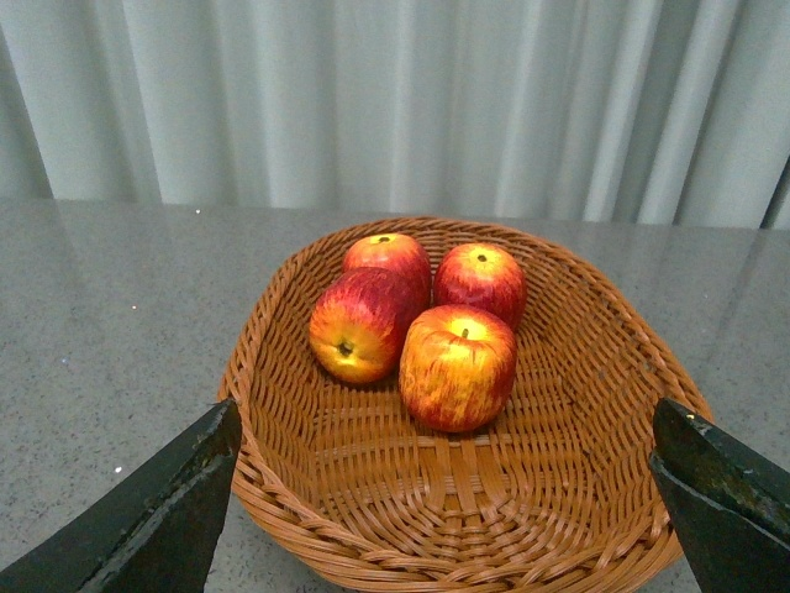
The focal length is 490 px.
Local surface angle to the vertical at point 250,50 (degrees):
1
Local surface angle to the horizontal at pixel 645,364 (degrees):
59
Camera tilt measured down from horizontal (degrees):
29
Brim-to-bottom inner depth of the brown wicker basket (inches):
2
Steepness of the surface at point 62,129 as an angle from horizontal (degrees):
87
